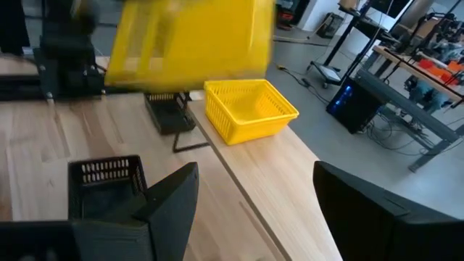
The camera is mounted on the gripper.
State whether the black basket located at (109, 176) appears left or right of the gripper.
left

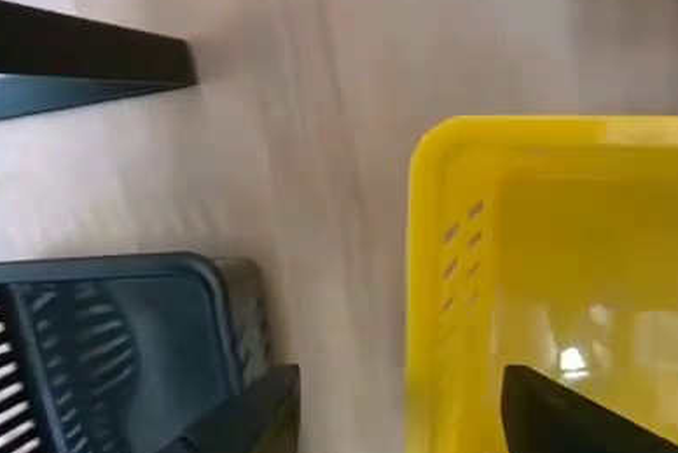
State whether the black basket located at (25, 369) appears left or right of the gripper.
left

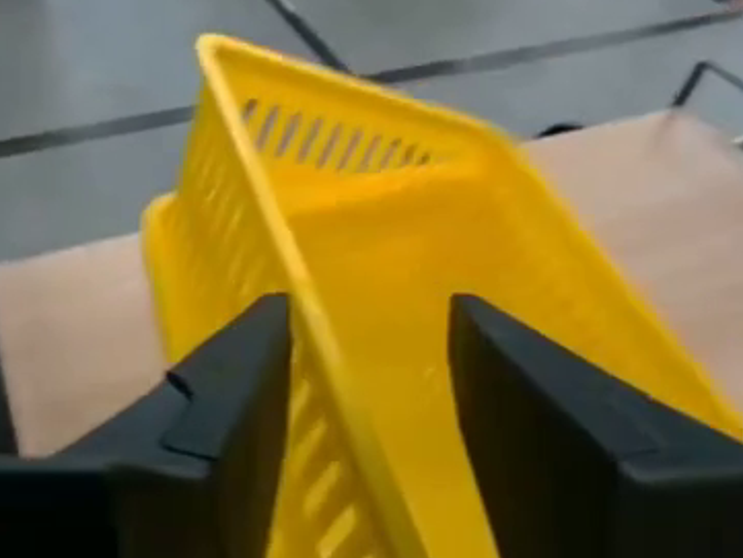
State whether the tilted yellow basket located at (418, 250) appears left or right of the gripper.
right

